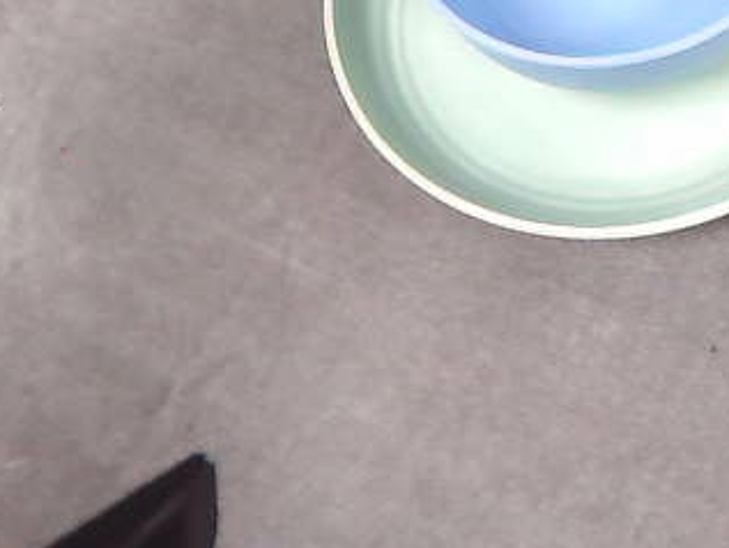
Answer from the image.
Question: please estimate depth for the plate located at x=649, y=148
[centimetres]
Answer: roughly 33.3 cm

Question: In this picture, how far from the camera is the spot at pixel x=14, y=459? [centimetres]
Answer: roughly 37.5 cm

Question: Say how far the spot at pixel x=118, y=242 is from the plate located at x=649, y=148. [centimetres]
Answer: roughly 19.4 cm

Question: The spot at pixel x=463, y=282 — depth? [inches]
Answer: roughly 13.5 in

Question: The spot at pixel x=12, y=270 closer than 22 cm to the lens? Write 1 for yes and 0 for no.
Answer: 0

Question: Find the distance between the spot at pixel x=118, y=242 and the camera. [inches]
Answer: roughly 15.4 in

